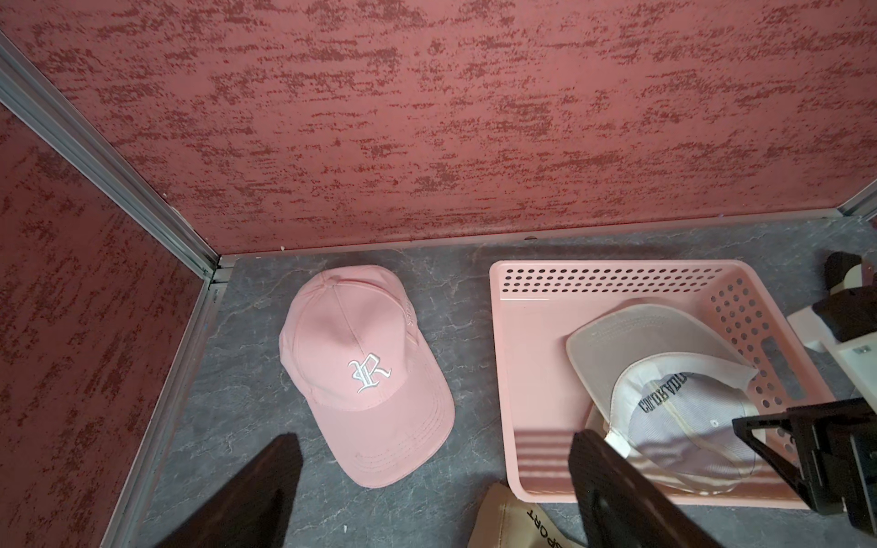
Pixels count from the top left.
1. If the white cap located at [665, 377] were pushed toward the left edge of the photo, would it get horizontally farther from the pink cap located at [357, 358]?
A: no
B: yes
A
2. If a robot asked for the rightmost of the white cap located at [665, 377] and the pink cap located at [357, 358] picked the white cap located at [665, 377], did it make a mistake?
A: no
B: yes
A
